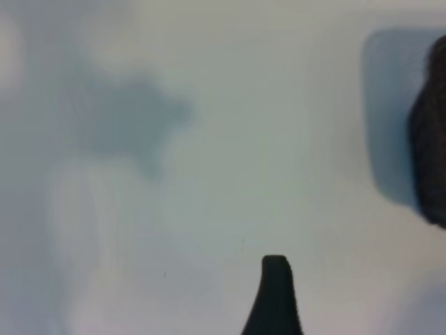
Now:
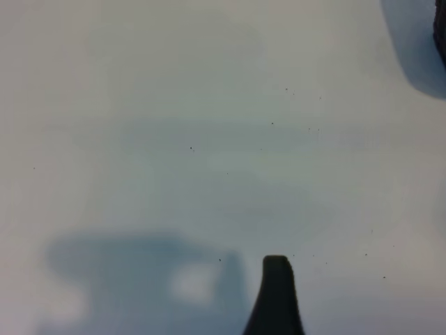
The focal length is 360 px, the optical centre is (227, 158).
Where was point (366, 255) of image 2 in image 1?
out of view
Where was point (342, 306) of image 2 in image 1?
out of view
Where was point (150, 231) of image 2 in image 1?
out of view
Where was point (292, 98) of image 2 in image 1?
[281, 233]
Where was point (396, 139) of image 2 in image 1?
[377, 275]
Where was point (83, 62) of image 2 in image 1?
[46, 191]
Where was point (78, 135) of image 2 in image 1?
[51, 281]
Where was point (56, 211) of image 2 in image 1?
out of view
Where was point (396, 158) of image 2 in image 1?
[373, 296]
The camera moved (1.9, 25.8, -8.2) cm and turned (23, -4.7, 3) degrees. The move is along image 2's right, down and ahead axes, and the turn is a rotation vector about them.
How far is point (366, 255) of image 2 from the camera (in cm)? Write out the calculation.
Match in image 1: out of view, so can't triangulate
Estimated depth ≈ 32.0 cm
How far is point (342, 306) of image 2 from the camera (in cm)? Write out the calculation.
Match in image 1: out of view, so can't triangulate
Estimated depth ≈ 30.6 cm
